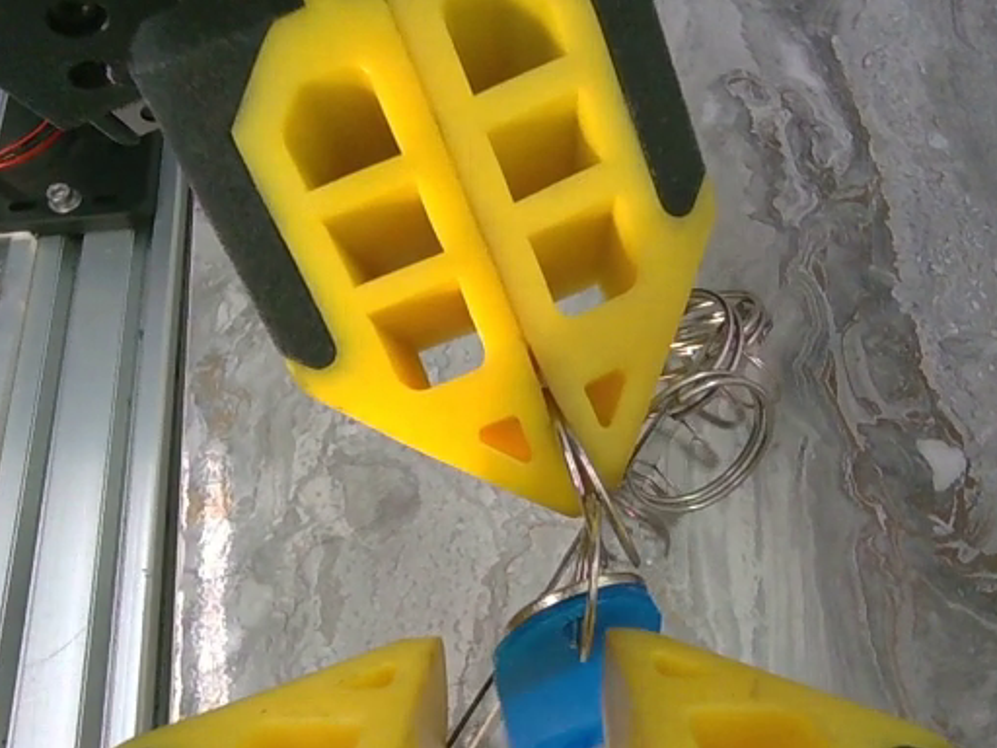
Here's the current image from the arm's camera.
To point right at the blue-headed key near <555, 704>, I need to shift 0.4 cm right and 1.0 cm down.
